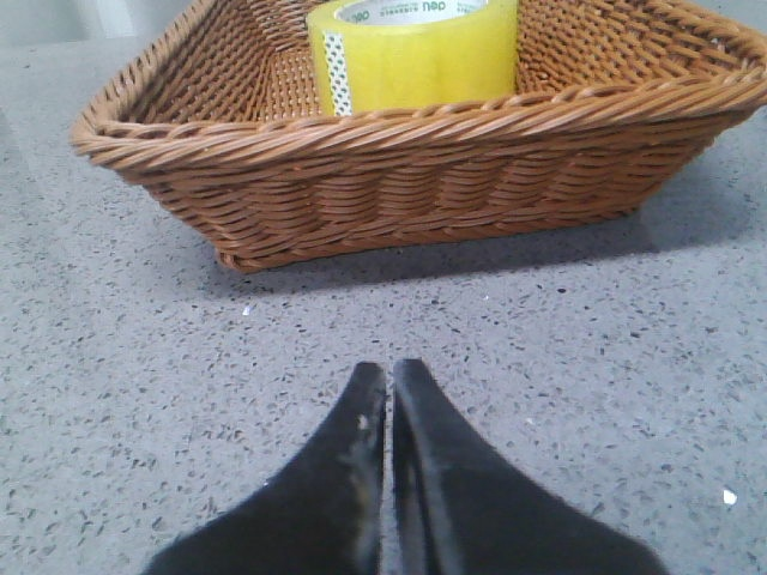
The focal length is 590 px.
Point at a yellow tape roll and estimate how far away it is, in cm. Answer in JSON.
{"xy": [385, 53], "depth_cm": 27.3}
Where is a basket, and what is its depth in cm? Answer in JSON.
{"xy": [656, 83], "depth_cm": 18.2}
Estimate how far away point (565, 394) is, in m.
0.172
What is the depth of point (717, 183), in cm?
26.1
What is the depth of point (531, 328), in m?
0.195
